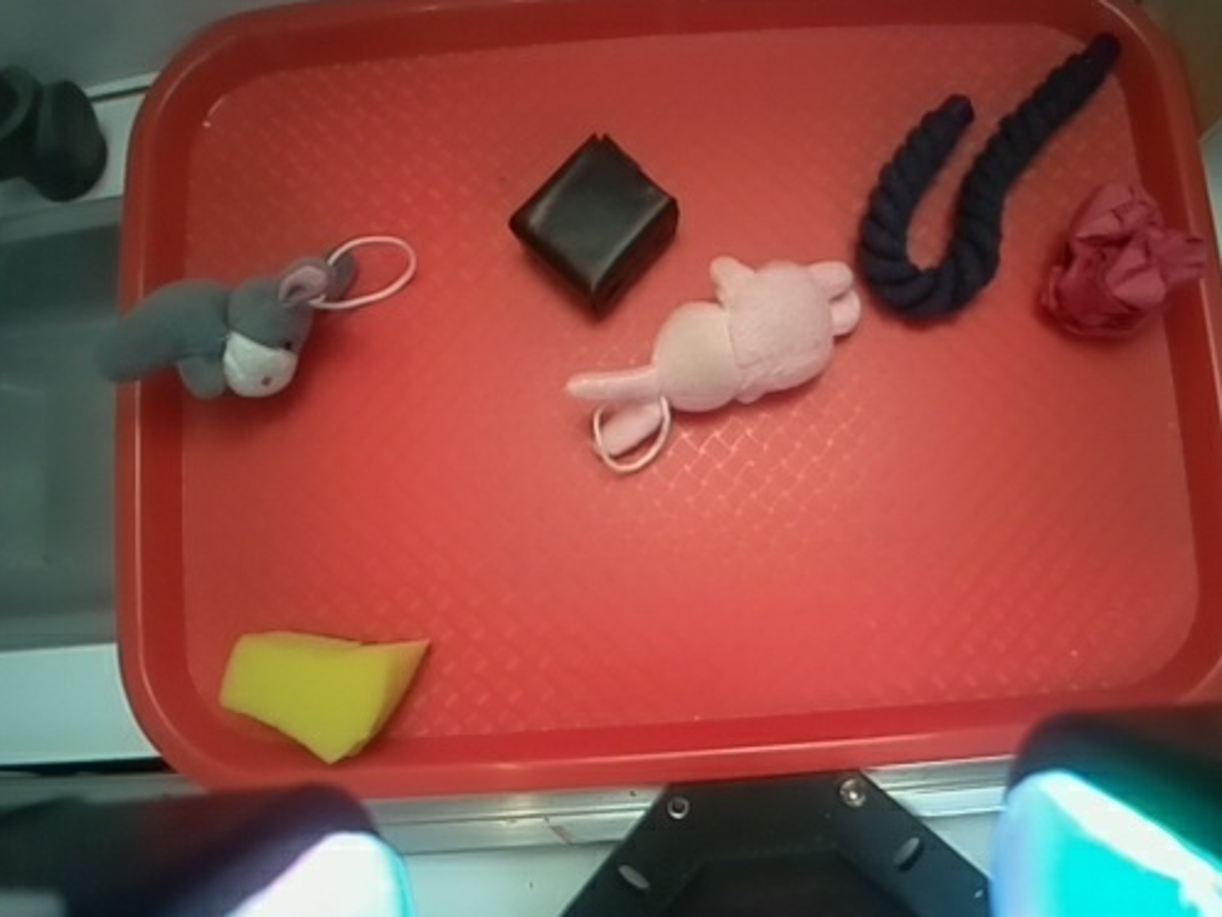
Splitting the photo down the middle, which half would be safe to throw away if the part of the tray located at <952, 585> is needed, left or right?
Answer:
left
Is it true that the part of the tray located at <952, 585> is anywhere but the left half of the image?
Answer:
yes
